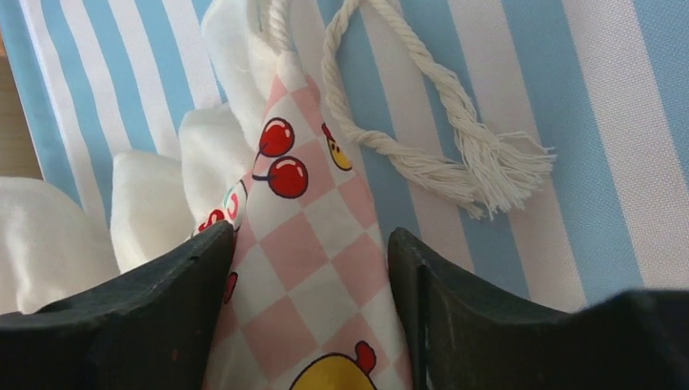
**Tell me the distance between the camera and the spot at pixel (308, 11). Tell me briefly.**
20.0 cm from the camera.

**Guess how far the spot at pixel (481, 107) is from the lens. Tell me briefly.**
Looks like 17.2 cm.

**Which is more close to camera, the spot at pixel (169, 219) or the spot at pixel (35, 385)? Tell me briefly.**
The spot at pixel (35, 385) is closer.

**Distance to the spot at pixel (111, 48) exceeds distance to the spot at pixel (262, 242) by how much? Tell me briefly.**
Just about 15.0 cm.

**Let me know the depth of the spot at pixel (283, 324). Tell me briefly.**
It's about 10.1 cm away.

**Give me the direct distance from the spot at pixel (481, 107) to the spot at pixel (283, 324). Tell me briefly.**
About 12.3 cm, straight-line.

